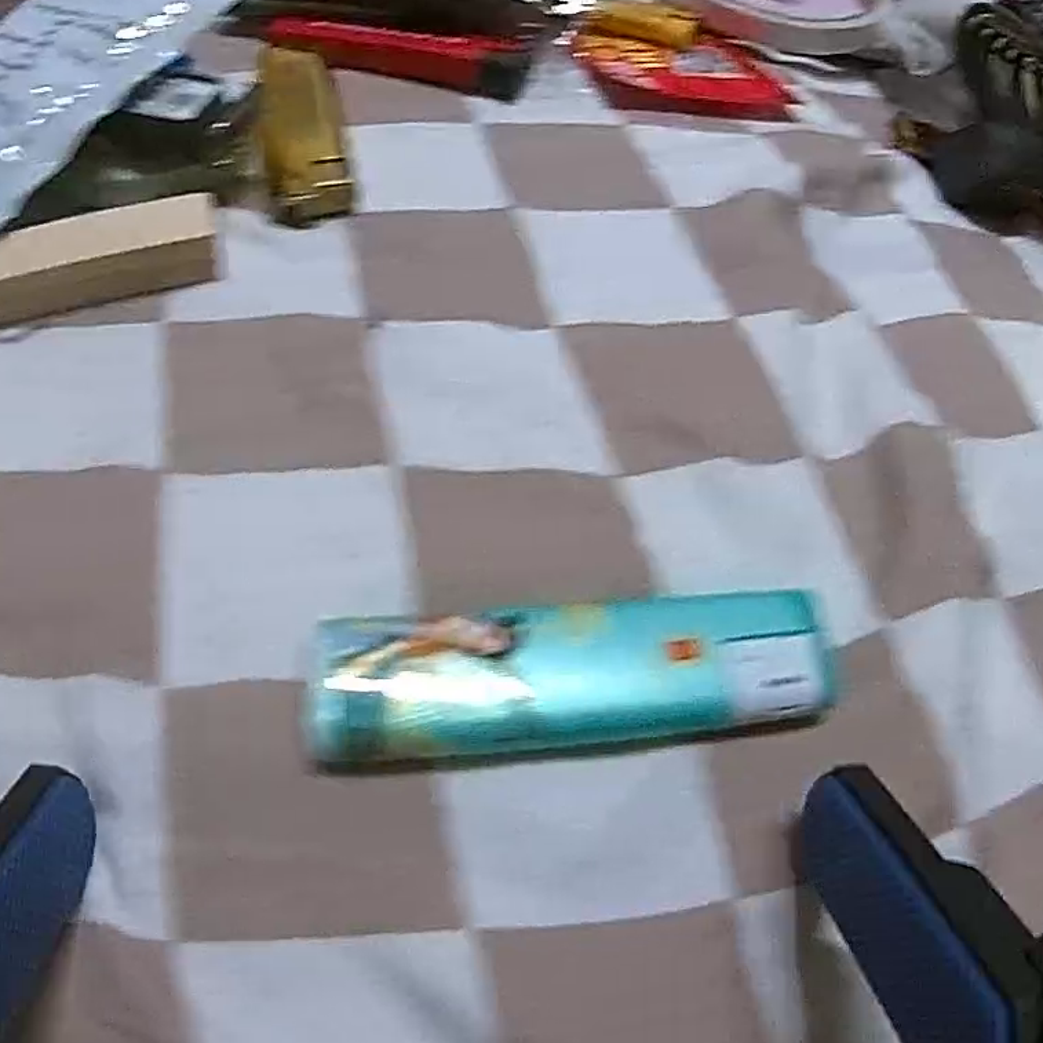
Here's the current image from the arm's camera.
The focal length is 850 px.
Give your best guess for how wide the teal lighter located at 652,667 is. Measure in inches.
About 0.8 in
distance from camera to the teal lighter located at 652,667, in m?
About 0.120 m
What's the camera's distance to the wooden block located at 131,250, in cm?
About 15.6 cm
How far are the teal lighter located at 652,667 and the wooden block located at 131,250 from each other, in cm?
About 12.6 cm
